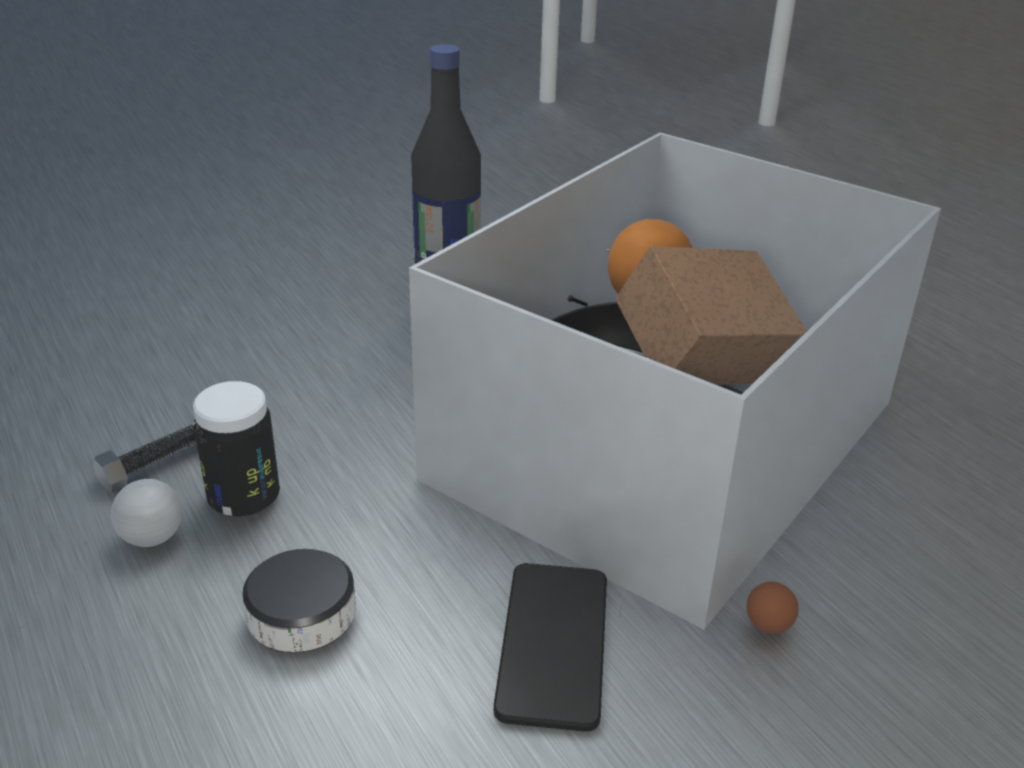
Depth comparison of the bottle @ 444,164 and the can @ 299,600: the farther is the bottle.
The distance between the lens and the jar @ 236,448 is 887 mm.
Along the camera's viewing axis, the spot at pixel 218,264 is 1326 mm out.
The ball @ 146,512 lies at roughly 866 mm from the camera.
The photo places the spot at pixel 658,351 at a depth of 858 mm.
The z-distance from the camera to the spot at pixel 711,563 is 798 mm.
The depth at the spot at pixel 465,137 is 1123 mm.
